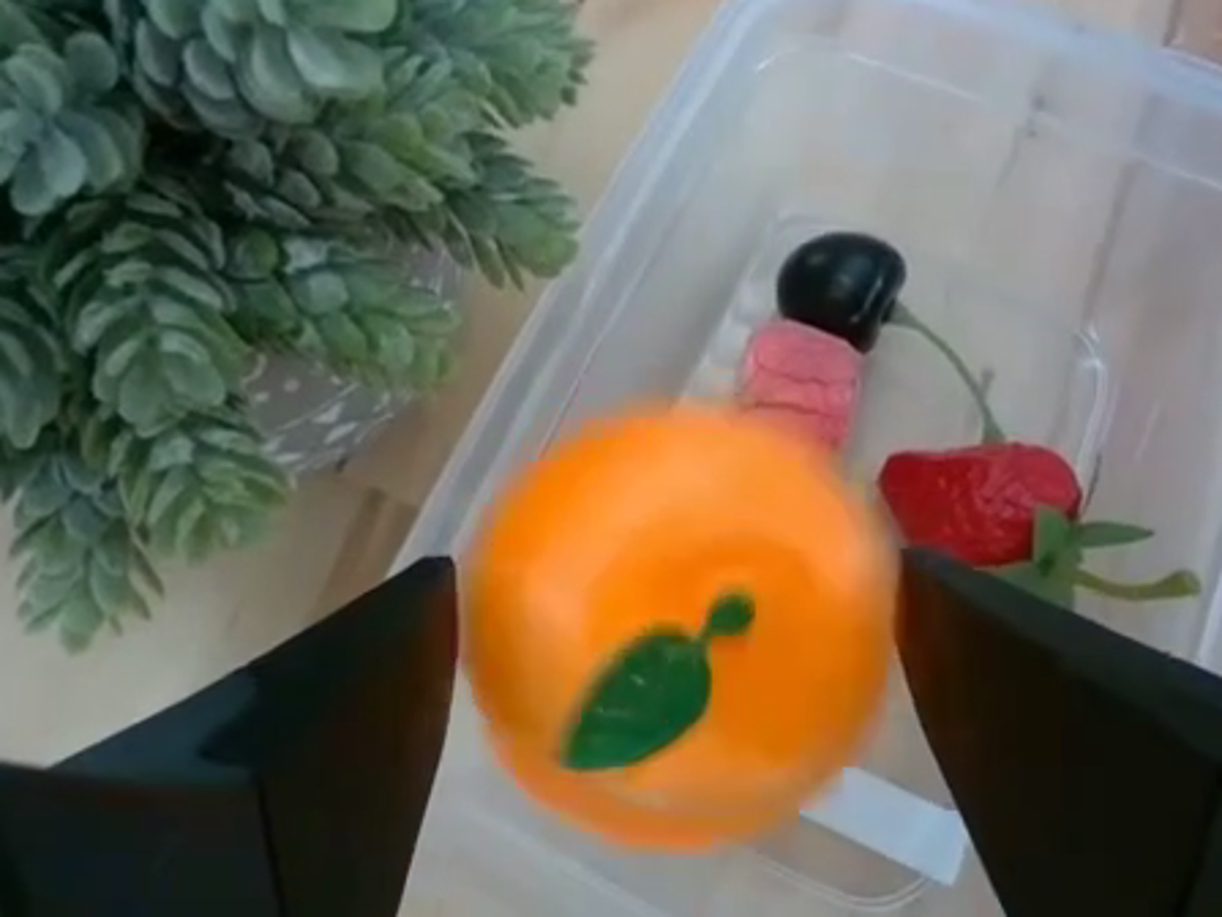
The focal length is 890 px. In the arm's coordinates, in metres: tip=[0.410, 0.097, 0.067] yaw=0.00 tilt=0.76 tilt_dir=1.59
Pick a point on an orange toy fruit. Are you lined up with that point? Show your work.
Orange toy fruit: pixel (680, 629)
Where the gripper would land if lowered straight down: (671, 591)
Gap right in the image: about -0.001 m
Gap up in the image: about -0.010 m
Image right, in the arm's axes = (cos(yaw), sin(yaw)) = (cos(0.00), sin(0.00)) = (1.000, 0.000)
Image up, in the arm's axes = (-sin(yaw), cos(yaw)) = (0.000, 1.000)
Move = gap right * image right + gap up * image up = -0.001 * (1.000, 0.000) + (-0.010) * (0.000, 1.000) = (-0.001, -0.010) m
New position = tip + move = (0.410, 0.097) + (-0.001, -0.010) = (0.409, 0.087) m
Distance to move = sqrt((-0.001)^2 + (-0.010)^2) = 0.010 m
Lined up (within 0.02 m)? 0.010 < 0.02, so yes
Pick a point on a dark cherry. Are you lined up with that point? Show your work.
Dark cherry: pixel (838, 285)
Where the gripper would land if lowered straight down: (671, 591)
Gap right in the image: about 0.038 m
Gap up in the image: about 0.071 m
Image right, in the arm's axes = (cos(yaw), sin(yaw)) = (cos(0.00), sin(0.00)) = (1.000, 0.000)
Image up, in the arm's axes = (-sin(yaw), cos(yaw)) = (0.000, 1.000)
Move = gap right * image right + gap up * image up = 0.038 * (1.000, 0.000) + 0.071 * (0.000, 1.000) = (0.038, 0.071) m
New position = tip + move = (0.410, 0.097) + (0.038, 0.071) = (0.448, 0.168) m
Distance to move = sqrt(0.038^2 + 0.071^2) = 0.081 m
Lined up (within 0.02 m)? 0.081 >= 0.02, so no
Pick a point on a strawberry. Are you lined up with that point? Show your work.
Strawberry: pixel (977, 495)
Where the gripper would land if lowered straight down: (671, 591)
Gap right in the image: about 0.056 m
Gap up in the image: about 0.026 m
Image right, in the arm's axes = (cos(yaw), sin(yaw)) = (cos(0.00), sin(0.00)) = (1.000, 0.000)
Image up, in the arm's axes = (-sin(yaw), cos(yaw)) = (0.000, 1.000)
Move = gap right * image right + gap up * image up = 0.056 * (1.000, 0.000) + 0.026 * (0.000, 1.000) = (0.056, 0.026) m
New position = tip + move = (0.410, 0.097) + (0.056, 0.026) = (0.466, 0.123) m
Distance to move = sqrt(0.056^2 + 0.026^2) = 0.062 m
Lined up (within 0.02 m)? 0.062 >= 0.02, so no
